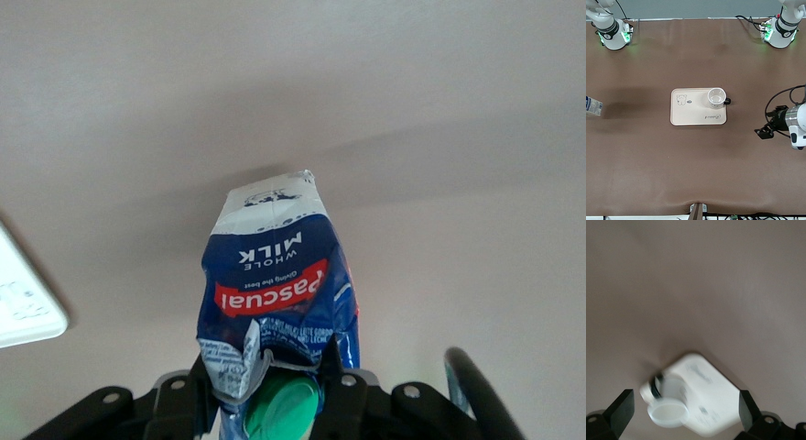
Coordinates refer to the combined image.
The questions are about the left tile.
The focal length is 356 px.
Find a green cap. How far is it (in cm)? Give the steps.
Location: (279, 413)
Edges: (249, 405), (317, 405)
Apparent size = 317 - 249 = 68 px
Actual size ≈ 2.3 cm
Distance = focal length * actual size / apparent size = 356 * 2.3 / 68 = 12.0 cm
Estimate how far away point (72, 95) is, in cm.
37.7
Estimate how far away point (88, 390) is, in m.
0.609
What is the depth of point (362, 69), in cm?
34.7
